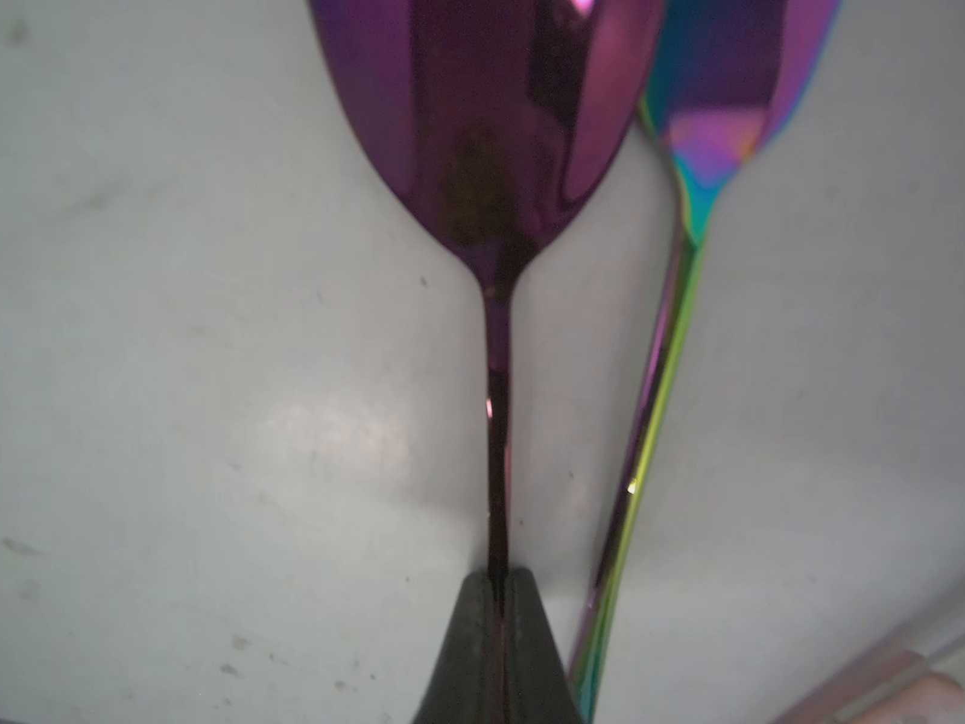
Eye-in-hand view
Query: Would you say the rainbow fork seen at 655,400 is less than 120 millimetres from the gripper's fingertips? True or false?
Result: True.
